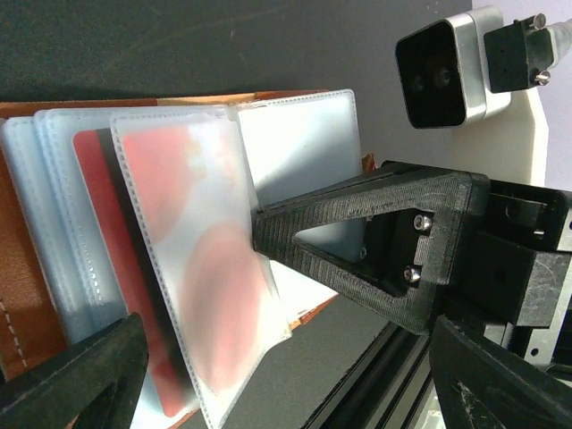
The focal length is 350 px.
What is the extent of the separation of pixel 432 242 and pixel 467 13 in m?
0.085

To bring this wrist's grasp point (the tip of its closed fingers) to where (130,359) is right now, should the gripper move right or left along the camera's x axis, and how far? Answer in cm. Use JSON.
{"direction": "left", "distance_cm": 3.9}

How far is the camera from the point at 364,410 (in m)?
0.224

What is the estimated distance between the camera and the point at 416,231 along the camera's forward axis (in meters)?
0.133

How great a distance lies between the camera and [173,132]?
9.9 centimetres

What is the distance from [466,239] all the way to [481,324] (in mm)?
31

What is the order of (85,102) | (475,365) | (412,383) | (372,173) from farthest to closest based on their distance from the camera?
1. (412,383)
2. (372,173)
3. (85,102)
4. (475,365)

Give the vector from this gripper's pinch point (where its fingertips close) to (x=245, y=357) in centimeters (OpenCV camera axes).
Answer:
(-1.4, 1.3, 2.0)

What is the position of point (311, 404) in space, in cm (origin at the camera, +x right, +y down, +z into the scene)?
(1.3, 9.5, 17.7)

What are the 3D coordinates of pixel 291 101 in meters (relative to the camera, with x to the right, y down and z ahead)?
(0.002, -0.049, 0.147)

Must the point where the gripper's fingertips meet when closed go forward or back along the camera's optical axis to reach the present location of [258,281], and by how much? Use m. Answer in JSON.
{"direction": "forward", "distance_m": 0.036}

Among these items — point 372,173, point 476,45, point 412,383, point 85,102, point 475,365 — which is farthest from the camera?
point 412,383

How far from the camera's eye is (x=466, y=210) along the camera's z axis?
0.127 meters

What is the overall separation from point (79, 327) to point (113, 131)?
0.166 ft

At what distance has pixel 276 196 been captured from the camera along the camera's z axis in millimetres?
146

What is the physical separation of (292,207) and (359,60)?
14.8 centimetres

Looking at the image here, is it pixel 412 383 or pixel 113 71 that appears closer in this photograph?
pixel 113 71

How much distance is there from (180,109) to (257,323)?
3.03 inches

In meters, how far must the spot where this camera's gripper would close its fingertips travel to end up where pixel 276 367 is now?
0.070

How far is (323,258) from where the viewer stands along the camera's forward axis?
0.134 meters

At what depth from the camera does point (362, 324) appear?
22.2 centimetres

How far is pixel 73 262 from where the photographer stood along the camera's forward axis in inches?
3.47

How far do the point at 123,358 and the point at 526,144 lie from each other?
15.4cm

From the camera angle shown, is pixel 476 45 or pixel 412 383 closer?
pixel 476 45

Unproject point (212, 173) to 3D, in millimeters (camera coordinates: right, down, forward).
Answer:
(-24, -14, 113)

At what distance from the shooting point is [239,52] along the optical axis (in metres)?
0.146

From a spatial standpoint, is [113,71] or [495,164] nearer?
[113,71]
